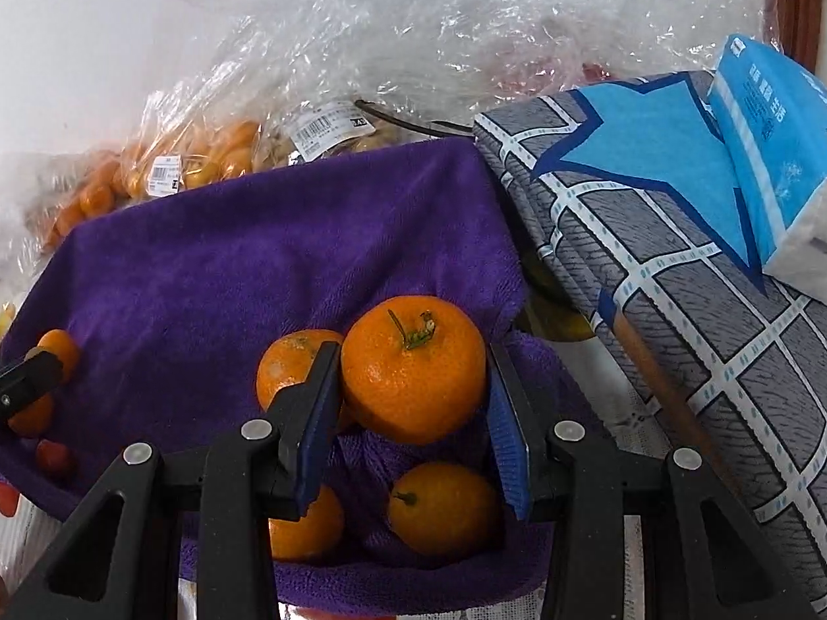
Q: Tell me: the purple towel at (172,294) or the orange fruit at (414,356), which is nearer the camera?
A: the orange fruit
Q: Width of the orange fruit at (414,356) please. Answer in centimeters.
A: 3.8 cm
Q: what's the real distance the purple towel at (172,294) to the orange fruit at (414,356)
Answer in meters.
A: 0.189 m
